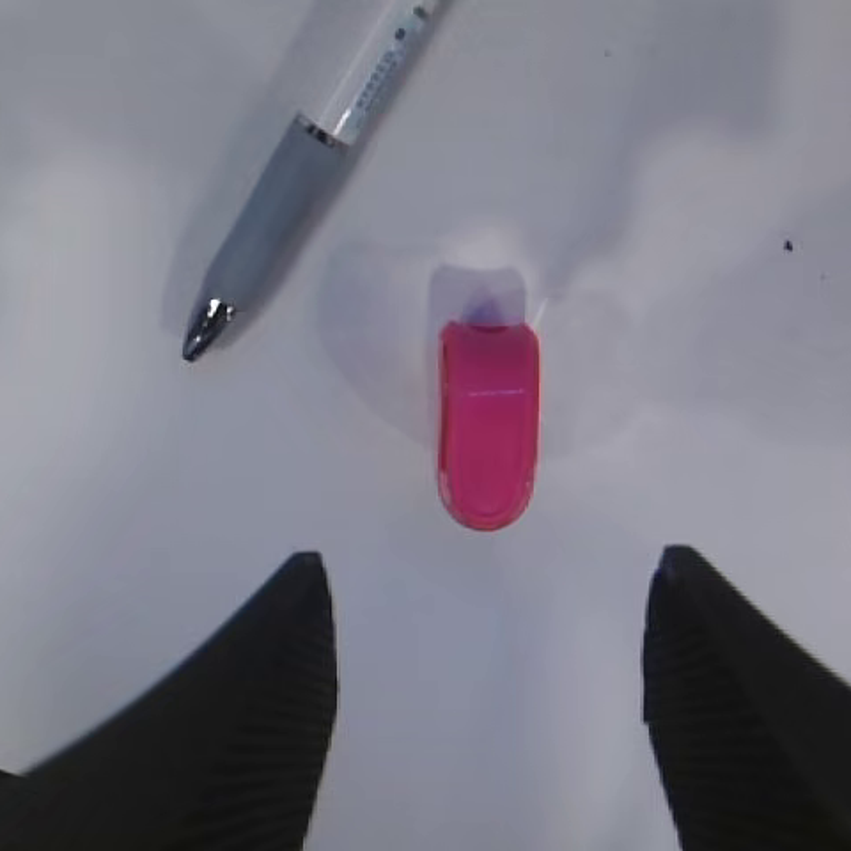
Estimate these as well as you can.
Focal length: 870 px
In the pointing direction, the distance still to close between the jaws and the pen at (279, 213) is 3 inches.
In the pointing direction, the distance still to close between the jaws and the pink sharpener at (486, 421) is 2 inches.
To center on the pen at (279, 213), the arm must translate left.
